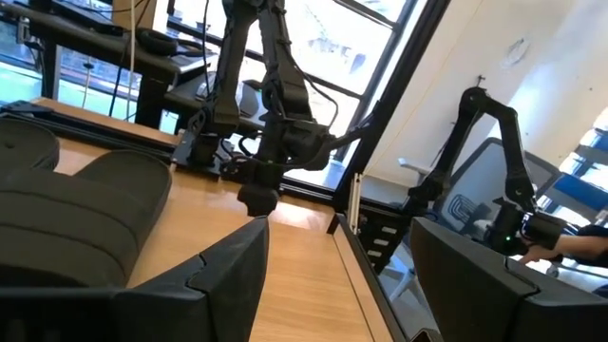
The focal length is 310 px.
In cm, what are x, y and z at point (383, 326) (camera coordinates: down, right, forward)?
(14.0, 7.0, 28.2)

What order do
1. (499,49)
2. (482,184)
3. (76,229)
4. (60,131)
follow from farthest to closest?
(499,49)
(482,184)
(60,131)
(76,229)

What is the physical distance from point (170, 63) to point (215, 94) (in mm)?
483

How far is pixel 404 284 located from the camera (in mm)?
2005

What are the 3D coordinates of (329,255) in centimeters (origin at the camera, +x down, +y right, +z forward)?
(9.6, 2.6, 36.4)

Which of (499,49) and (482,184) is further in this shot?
(499,49)

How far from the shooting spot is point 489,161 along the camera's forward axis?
6.400ft

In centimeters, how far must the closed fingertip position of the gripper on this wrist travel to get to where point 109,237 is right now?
16.5

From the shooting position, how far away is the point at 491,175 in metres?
1.891

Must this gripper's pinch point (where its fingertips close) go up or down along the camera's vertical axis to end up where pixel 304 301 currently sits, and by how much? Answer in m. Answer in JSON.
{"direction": "down", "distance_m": 0.100}

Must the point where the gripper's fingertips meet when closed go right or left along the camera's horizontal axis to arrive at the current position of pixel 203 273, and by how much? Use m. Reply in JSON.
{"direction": "left", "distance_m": 0.032}

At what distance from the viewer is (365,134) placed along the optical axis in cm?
76.0

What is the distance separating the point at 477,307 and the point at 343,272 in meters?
0.294

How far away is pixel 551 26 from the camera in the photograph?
10.259 feet

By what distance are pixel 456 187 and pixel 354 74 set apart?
71.10 inches

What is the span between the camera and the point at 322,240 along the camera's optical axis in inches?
15.13

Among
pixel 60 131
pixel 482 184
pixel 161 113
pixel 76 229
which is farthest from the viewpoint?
pixel 482 184

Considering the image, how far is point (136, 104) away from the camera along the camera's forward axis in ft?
3.312

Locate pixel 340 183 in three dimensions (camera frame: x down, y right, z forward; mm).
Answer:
(26, 90, 825)

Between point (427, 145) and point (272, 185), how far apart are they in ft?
11.262

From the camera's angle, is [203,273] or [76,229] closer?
[203,273]

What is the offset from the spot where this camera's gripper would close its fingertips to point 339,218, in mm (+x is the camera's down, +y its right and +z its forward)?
(38, 31, 284)

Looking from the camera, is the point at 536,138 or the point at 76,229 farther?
the point at 536,138

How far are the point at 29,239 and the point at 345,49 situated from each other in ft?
11.283

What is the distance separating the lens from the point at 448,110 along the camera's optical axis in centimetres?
346.1

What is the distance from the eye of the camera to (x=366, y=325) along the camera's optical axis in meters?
0.288

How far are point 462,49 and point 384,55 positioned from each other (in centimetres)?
80.0
